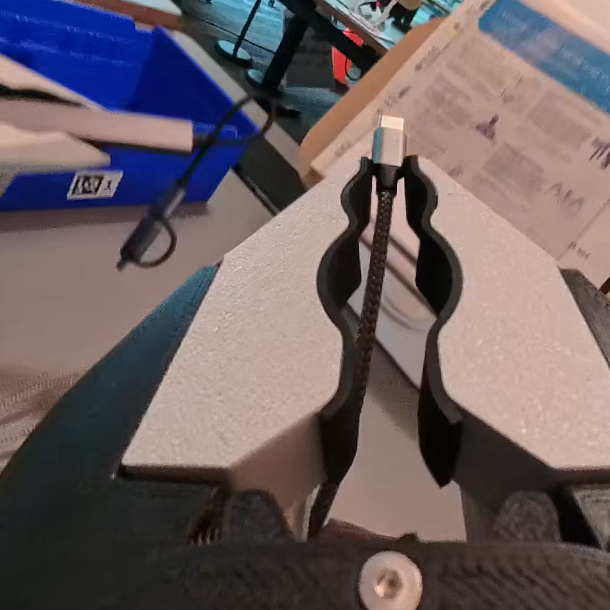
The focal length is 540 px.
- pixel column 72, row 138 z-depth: 0.291 meters
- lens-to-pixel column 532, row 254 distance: 0.091 meters
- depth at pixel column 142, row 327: 0.089 meters
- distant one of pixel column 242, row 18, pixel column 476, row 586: pixel column 242, row 18
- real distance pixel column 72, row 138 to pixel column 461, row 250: 0.258 meters
